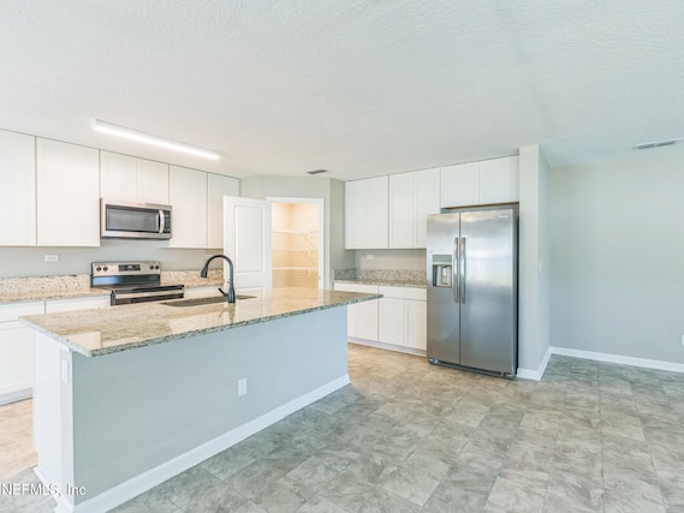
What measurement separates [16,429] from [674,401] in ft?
17.5

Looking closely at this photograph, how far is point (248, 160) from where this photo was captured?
4217 mm

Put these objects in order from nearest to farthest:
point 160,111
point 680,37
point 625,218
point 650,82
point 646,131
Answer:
point 680,37, point 650,82, point 160,111, point 646,131, point 625,218

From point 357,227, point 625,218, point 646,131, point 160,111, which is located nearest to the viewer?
point 160,111

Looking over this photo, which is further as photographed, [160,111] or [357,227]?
[357,227]

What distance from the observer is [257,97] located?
254 centimetres

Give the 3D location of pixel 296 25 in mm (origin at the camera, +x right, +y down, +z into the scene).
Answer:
(-223, -1121, 1744)

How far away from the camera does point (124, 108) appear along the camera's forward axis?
8.84 ft

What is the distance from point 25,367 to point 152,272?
158 cm

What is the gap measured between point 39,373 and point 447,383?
10.7 ft

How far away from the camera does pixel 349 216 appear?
550 cm

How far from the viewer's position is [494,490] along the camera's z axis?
2.00 metres

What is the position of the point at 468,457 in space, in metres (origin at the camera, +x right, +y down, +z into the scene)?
(0.81, 1.29, 2.32)

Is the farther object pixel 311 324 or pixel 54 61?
pixel 311 324

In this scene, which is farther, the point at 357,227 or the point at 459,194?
the point at 357,227

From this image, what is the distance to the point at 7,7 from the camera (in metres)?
1.59

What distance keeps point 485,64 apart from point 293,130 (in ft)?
5.48

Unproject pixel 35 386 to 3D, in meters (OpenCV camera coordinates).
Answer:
(-1.76, 0.74, 2.04)

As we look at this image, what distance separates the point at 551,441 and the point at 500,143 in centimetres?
266

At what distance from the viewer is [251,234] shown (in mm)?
4802

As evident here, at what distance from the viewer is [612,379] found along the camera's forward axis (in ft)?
12.3

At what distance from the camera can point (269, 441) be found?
248 centimetres

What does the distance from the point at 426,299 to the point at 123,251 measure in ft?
12.1
